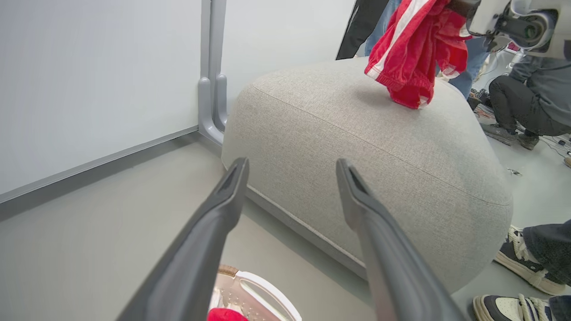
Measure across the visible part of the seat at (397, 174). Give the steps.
Physical size ≈ 50.7 cm
Edge pixels: (255, 80), (501, 244)
Size in pixels = √((501 − 255)² + (244 − 80)²) = 296 px
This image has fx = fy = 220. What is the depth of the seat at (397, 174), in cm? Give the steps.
Distance from the camera = focal length × physical size ÷ size in pixels = 220 × 50.7 ÷ 296 = 37.7 cm
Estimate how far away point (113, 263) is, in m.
0.402
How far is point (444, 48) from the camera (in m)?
0.360
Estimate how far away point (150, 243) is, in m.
0.451
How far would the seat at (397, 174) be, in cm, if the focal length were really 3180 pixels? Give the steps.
Distance from the camera = focal length × physical size ÷ size in pixels = 3180 × 50.7 ÷ 296 = 544.7 cm
